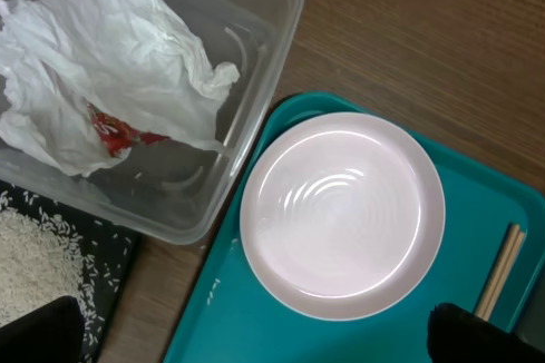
(1) How far above or below the gripper's pointing line is the teal tray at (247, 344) in the wrist camera image, in m? Just the number. Positive means up.
Solution: -0.21
(2) Relative to the gripper, is the teal tray on the left?
Solution: yes
(3) What is the remaining forward travel for the fingers to reach the teal tray, in m? Just the number.
Solution: 0.17
